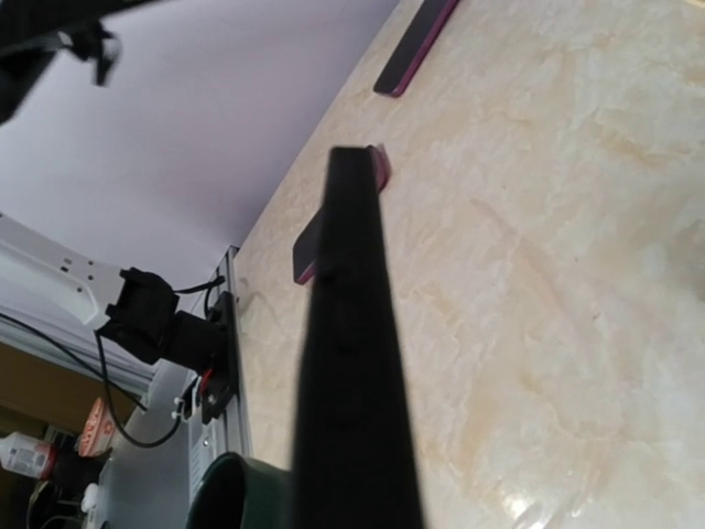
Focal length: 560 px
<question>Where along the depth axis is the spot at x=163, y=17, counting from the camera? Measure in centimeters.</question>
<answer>Around 67.8 centimeters.</answer>
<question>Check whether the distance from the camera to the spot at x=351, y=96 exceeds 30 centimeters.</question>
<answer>Yes.</answer>
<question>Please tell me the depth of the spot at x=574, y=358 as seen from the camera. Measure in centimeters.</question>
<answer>About 25.3 centimeters from the camera.</answer>
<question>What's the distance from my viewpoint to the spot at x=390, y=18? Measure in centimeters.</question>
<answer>69.4 centimeters or so.</answer>
